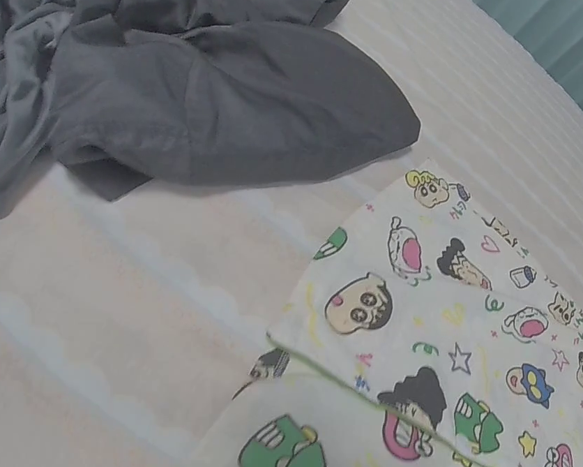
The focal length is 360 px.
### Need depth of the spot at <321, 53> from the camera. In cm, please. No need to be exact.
30 centimeters

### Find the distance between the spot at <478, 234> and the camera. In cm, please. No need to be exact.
32 centimeters

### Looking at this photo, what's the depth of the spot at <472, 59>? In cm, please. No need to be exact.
62 centimeters

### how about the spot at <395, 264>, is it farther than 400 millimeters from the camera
no

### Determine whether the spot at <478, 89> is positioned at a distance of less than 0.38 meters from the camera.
no

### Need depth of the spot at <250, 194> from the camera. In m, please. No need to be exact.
0.27 meters

